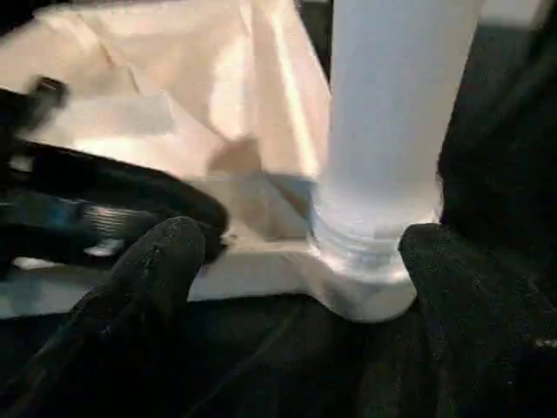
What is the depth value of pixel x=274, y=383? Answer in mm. 138 millimetres
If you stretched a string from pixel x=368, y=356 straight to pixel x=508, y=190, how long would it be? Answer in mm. 152 millimetres
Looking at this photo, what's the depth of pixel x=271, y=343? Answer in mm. 150 millimetres
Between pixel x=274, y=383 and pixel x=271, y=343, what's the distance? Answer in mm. 17 millimetres
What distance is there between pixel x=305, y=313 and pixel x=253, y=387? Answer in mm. 39 millimetres
